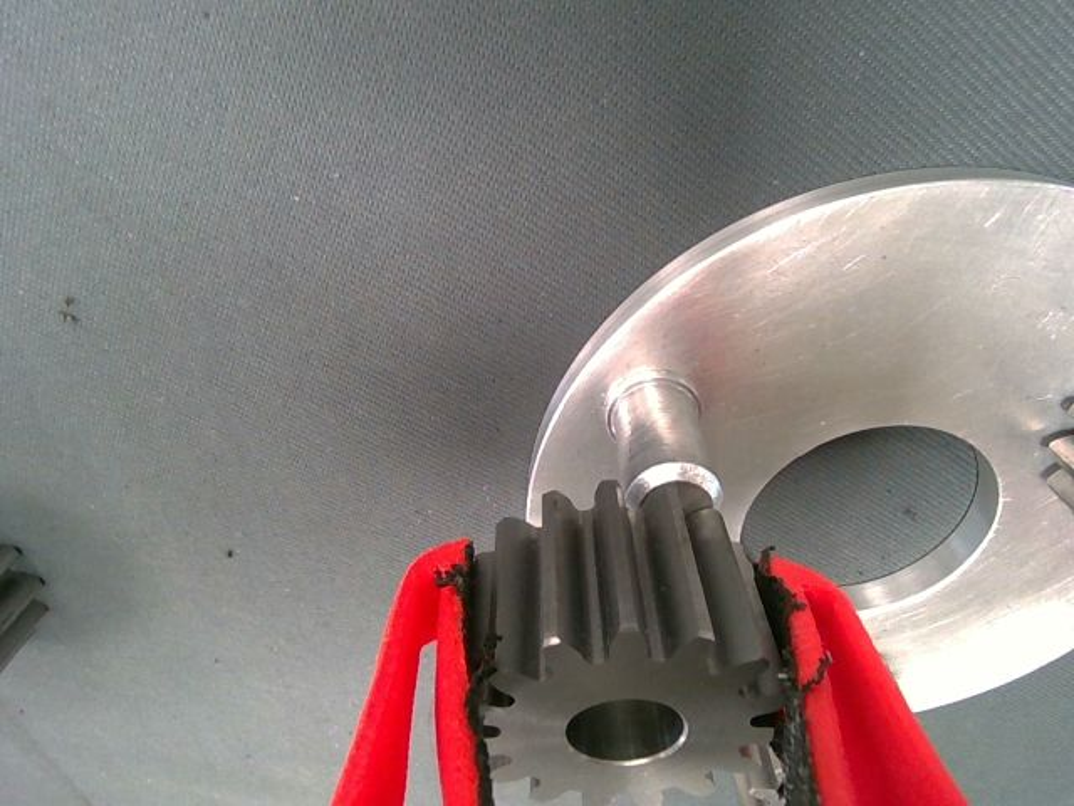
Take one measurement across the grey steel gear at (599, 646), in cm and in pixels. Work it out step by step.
Actual span ≈ 3.3 cm
Endpoints: (492, 658), (769, 629)
Span in the image = sqrt((769 - 492)^2 + (658 - 629)^2) = 279 px
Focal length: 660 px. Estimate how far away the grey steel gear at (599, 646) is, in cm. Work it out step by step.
Depth = focal length * actual span / span in the image = 660 * 3.3 / 279 = 7.8 cm
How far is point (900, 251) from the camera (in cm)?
10.2
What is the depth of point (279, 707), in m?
0.176
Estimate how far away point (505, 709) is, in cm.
7.8
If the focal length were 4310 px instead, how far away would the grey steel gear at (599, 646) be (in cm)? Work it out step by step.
Depth = focal length * actual span / span in the image = 4310 * 3.3 / 279 = 51.0 cm
